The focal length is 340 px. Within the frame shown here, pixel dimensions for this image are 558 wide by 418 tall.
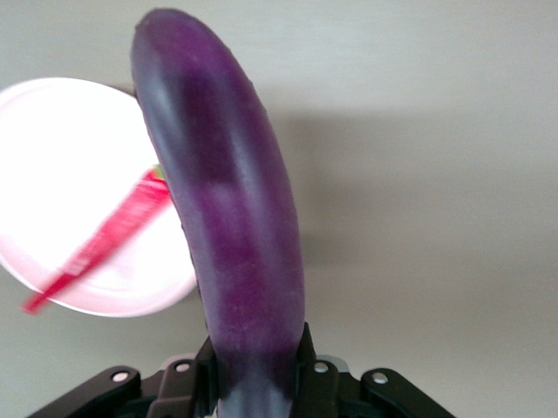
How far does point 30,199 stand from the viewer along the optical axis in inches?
11.13

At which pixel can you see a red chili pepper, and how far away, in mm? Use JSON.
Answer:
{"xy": [105, 245], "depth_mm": 295}

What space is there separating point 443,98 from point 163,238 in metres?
0.249

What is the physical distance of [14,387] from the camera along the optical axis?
1.232ft

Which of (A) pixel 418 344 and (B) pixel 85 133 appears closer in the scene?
(B) pixel 85 133

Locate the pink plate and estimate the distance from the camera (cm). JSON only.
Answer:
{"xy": [61, 148], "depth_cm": 26.8}

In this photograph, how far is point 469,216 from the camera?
27.8 centimetres

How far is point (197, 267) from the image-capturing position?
0.370 feet

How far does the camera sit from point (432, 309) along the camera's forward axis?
311mm

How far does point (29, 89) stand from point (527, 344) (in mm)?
472

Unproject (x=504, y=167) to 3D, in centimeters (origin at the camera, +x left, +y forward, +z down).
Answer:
(-17.4, 26.2, -3.5)

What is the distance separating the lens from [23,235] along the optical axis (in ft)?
0.949

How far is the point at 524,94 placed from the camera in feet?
0.796

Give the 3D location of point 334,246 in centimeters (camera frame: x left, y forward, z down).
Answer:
(-4.6, 29.4, 2.9)

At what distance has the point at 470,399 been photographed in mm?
346

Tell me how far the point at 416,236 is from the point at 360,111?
0.379ft

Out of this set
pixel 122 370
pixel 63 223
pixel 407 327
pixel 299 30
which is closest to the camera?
pixel 122 370

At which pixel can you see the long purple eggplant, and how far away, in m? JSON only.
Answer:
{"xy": [227, 219], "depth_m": 0.100}

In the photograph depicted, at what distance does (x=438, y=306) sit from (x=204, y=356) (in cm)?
25.5

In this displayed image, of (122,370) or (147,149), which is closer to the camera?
(122,370)
